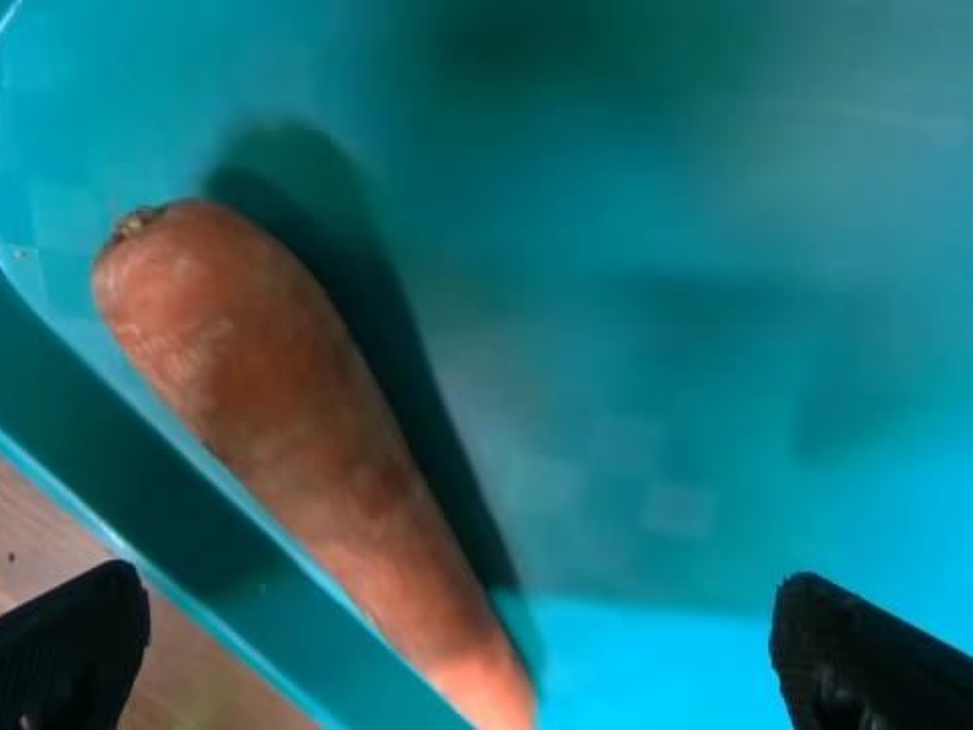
**Question:** Determine whether the carrot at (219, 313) is within 3 cm of the end-effector fingertips. True or false?
**Answer:** False.

